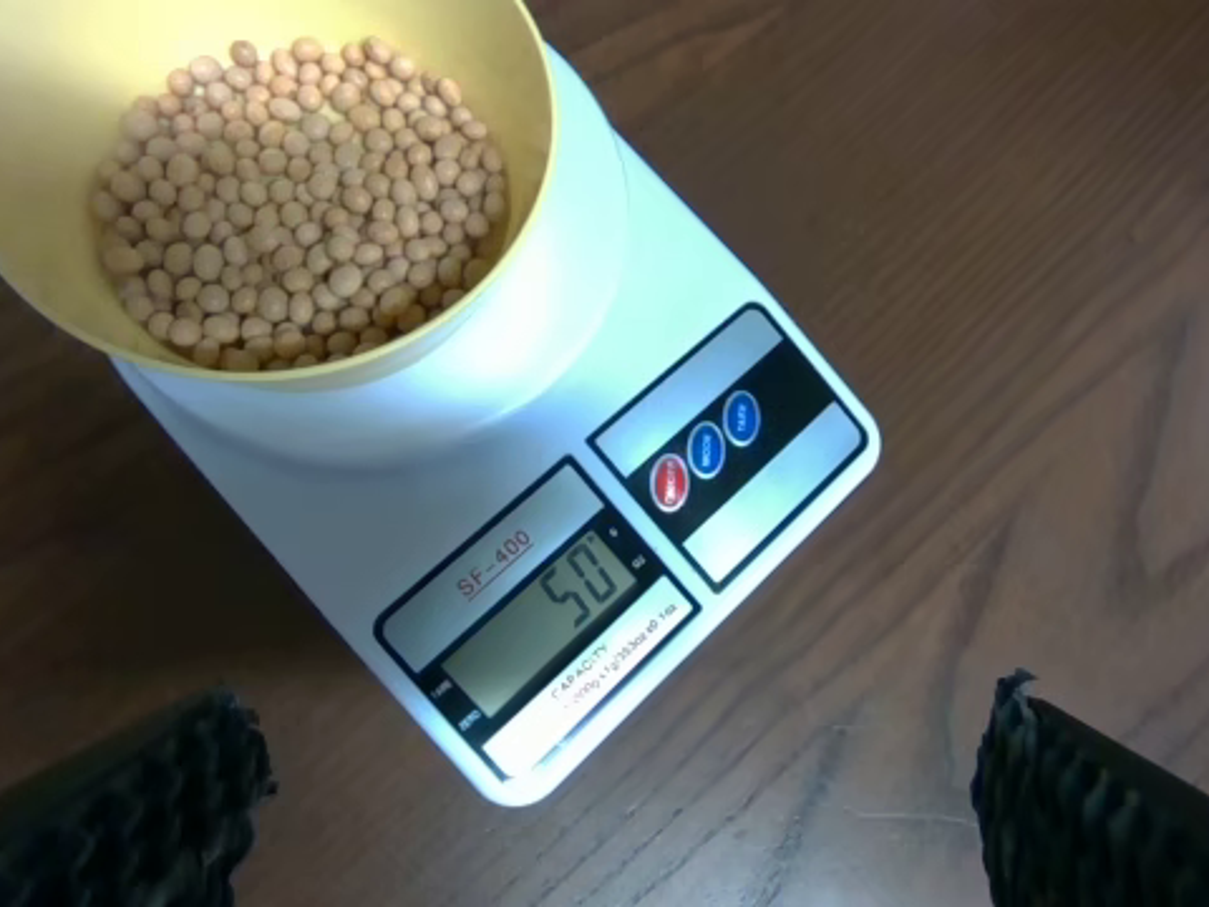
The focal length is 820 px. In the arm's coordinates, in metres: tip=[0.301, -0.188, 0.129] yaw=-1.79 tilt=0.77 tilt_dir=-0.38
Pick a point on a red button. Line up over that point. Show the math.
Red button: at (668, 474)
Going straight down, the gripper lands at: (553, 725)
Error right in the picture ≈ 0.029 m
Error up in the picture ≈ 0.066 m
Picture right, in the arm's axes = (cos(yaw), sin(yaw)) = (cos(-1.79), sin(-1.79)) = (-0.217, -0.976)
Picture up, in the arm's axes = (-sin(yaw), cos(yaw)) = (0.976, -0.217)
Move = error right × picture right + error up × picture up = 0.029 × (-0.217, -0.976) + 0.066 × (0.976, -0.217) = (0.058, -0.043) m
Goal = tip + move = (0.301, -0.188) + (0.058, -0.043) = (0.359, -0.231) m
Distance to move = √(0.058² + (-0.043)²) = 0.072 m
Lined up to begin with (within 0.02 m)? 0.072 ≥ 0.02, so no
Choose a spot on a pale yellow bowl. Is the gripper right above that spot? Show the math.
Pale yellow bowl: at (59, 59)
Going straight down, the gripper lands at: (553, 725)
Error right in the picture ≈ -0.113 m
Error up in the picture ≈ 0.133 m
Picture right, in the arm's axes = (cos(yaw), sin(yaw)) = (cos(-1.79), sin(-1.79)) = (-0.217, -0.976)
Picture up, in the arm's axes = (-sin(yaw), cos(yaw)) = (0.976, -0.217)
Move = error right × picture right + error up × picture up = -0.113 × (-0.217, -0.976) + 0.133 × (0.976, -0.217) = (0.154, 0.081) m
Goal = tip + move = (0.301, -0.188) + (0.154, 0.081) = (0.455, -0.107) m
Distance to move = √(0.154² + 0.081²) = 0.174 m
Lined up (within 0.02 m)? 0.174 ≥ 0.02, so no
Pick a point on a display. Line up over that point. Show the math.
Display: at (580, 588)
Going straight down, the gripper lands at: (553, 725)
Error right in the picture ≈ 0.006 m
Error up in the picture ≈ 0.034 m
Picture right, in the arm's axes = (cos(yaw), sin(yaw)) = (cos(-1.79), sin(-1.79)) = (-0.217, -0.976)
Picture up, in the arm's axes = (-sin(yaw), cos(yaw)) = (0.976, -0.217)
Move = error right × picture right + error up × picture up = 0.006 × (-0.217, -0.976) + 0.034 × (0.976, -0.217) = (0.032, -0.013) m
Goal = tip + move = (0.301, -0.188) + (0.032, -0.013) = (0.333, -0.201) m
Distance to move = √(0.032² + (-0.013)²) = 0.035 m
Lined up to begin with (within 0.02 m)? 0.035 ≥ 0.02, so no
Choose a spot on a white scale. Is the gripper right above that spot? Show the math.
White scale: at (525, 530)
Going straight down, the gripper lands at: (553, 725)
Error right in the picture ≈ -0.009 m
Error up in the picture ≈ 0.049 m
Picture right, in the arm's axes = (cos(yaw), sin(yaw)) = (cos(-1.79), sin(-1.79)) = (-0.217, -0.976)
Picture up, in the arm's axes = (-sin(yaw), cos(yaw)) = (0.976, -0.217)
Move = error right × picture right + error up × picture up = -0.009 × (-0.217, -0.976) + 0.049 × (0.976, -0.217) = (0.050, -0.002) m
Goal = tip + move = (0.301, -0.188) + (0.050, -0.002) = (0.351, -0.190) m
Distance to move = √(0.050² + (-0.002)²) = 0.050 m
Lined up (within 0.02 m)? 0.050 ≥ 0.02, so no
